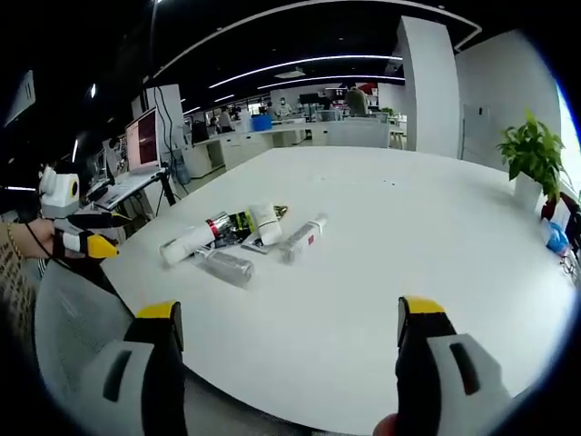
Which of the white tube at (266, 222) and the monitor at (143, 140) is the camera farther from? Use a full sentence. In this photo, of the white tube at (266, 222) and the monitor at (143, 140), the more distant one is the monitor.
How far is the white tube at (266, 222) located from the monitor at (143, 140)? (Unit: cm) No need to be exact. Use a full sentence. The white tube at (266, 222) and the monitor at (143, 140) sit about 62 cm from each other.
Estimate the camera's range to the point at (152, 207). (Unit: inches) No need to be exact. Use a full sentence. The distance from the camera to the point at (152, 207) is 66 in.
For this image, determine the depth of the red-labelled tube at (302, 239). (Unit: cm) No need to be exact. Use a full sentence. The red-labelled tube at (302, 239) appears at a camera distance of 31 cm.
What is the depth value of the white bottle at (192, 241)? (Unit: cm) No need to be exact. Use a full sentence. In camera coordinates, the white bottle at (192, 241) has a depth of 34 cm.
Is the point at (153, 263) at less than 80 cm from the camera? Yes
